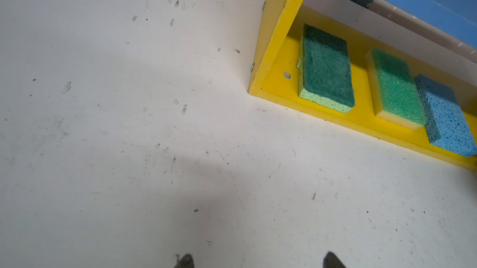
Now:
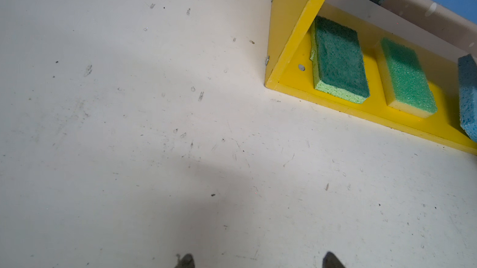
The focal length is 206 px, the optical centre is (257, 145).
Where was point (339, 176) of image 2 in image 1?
[326, 184]
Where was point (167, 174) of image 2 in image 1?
[148, 191]
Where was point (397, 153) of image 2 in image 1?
[385, 158]
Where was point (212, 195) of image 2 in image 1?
[196, 210]
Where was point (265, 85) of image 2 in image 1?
[249, 92]
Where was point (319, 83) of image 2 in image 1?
[303, 91]
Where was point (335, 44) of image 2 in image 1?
[320, 51]
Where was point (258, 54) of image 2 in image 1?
[243, 63]
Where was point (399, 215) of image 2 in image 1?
[388, 221]
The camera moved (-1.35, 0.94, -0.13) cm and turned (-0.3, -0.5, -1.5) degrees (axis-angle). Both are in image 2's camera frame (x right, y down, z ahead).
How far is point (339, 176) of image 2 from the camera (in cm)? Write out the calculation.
Match in image 1: (326, 184)
Lens distortion: small
With the camera's turn undone = (326, 184) rotated by (0.3, 0.5, 1.5) degrees = (327, 185)
Shift in x = 327 - 339 = -12 px
Pixels from centre = 327 - 257 = 70 px
Depth = (focal length · move right - pixels from centre · move ahead) / shift = (206 · (-1.35) - 70 · (-0.13)) / (-12) = (-278.1 - (-9.1)) / (-12) = -269 / (-12) = 22.4 cm
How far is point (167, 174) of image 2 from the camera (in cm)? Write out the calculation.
Match in image 1: (148, 191)
Lens distortion: small
With the camera's turn undone = (148, 191) rotated by (0.3, 0.5, 1.5) degrees = (149, 187)
Shift in x = 149 - 167 = -18 px
Pixels from centre = 149 - 257 = -108 px
Depth = (focal length · move right - pixels from centre · move ahead) / shift = (206 · (-1.35) - (-108) · (-0.13)) / (-18) = (-278.1 - 14.04) / (-18) = -292.14 / (-18) = 16.2 cm
